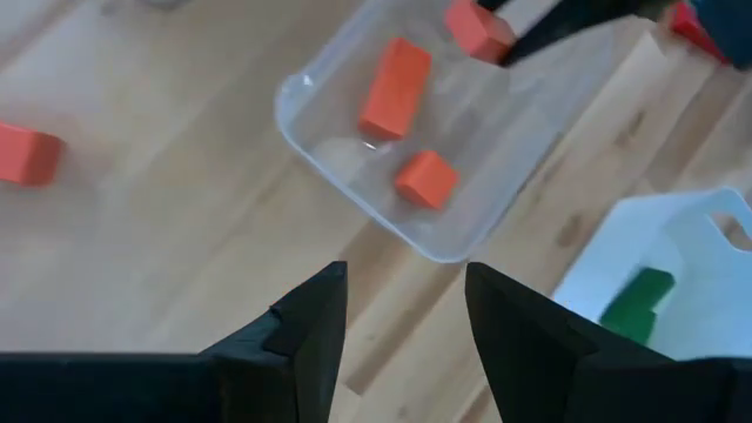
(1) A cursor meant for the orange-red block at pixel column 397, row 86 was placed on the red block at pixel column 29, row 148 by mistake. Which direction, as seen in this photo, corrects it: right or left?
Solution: right
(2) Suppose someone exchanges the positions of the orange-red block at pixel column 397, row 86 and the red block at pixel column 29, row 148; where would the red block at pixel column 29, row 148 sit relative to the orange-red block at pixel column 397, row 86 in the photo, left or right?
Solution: right
